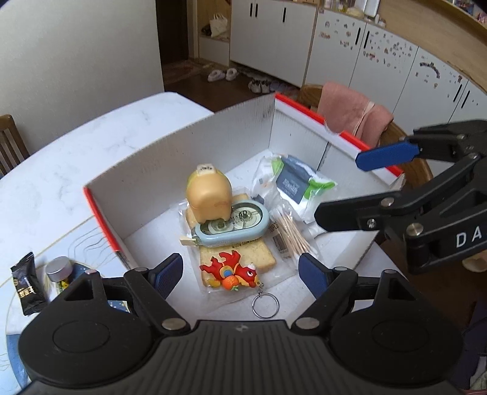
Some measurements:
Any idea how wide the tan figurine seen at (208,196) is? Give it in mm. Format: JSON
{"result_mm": 48}

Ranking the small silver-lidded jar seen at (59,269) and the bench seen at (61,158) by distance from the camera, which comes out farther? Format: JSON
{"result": "bench"}

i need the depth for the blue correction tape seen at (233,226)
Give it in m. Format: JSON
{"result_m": 0.244}

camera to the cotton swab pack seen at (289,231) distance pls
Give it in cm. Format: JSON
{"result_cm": 23.8}

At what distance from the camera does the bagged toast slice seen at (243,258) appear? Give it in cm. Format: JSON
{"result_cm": 24.0}

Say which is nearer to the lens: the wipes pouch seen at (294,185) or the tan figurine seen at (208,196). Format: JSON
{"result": "tan figurine"}

